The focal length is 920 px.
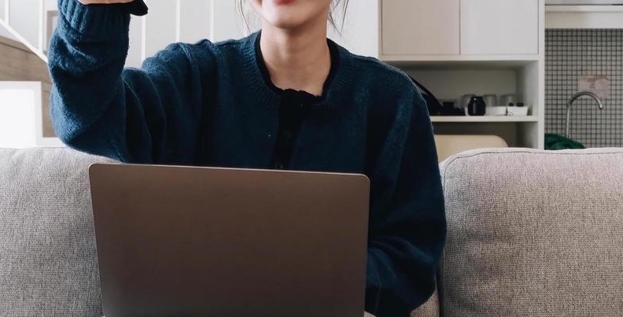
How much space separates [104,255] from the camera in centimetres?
107

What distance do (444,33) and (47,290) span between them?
3.40m

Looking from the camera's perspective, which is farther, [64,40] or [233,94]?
[233,94]

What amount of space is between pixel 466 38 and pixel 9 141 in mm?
2299

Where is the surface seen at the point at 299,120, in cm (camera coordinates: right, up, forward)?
(-2, 6, 150)

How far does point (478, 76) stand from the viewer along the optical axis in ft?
16.3

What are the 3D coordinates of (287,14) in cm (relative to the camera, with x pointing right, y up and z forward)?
(-4, 23, 147)

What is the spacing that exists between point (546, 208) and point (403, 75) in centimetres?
33

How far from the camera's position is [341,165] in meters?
1.47

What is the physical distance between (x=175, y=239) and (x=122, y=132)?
1.18 ft

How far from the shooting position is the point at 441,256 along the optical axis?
4.96ft

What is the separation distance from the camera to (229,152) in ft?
4.84

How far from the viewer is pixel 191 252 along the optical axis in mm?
1050

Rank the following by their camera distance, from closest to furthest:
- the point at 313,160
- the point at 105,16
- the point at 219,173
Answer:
the point at 219,173 < the point at 105,16 < the point at 313,160

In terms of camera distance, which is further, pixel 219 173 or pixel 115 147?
pixel 115 147

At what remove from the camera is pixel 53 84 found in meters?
1.28

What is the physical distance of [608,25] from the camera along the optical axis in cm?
474

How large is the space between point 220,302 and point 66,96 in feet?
1.33

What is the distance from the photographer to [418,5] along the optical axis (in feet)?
14.8

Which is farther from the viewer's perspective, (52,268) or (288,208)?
(52,268)

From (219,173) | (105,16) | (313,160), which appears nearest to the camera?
(219,173)

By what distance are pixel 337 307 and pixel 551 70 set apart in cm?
416

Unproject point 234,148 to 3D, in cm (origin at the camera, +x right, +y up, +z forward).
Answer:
(-12, 2, 148)
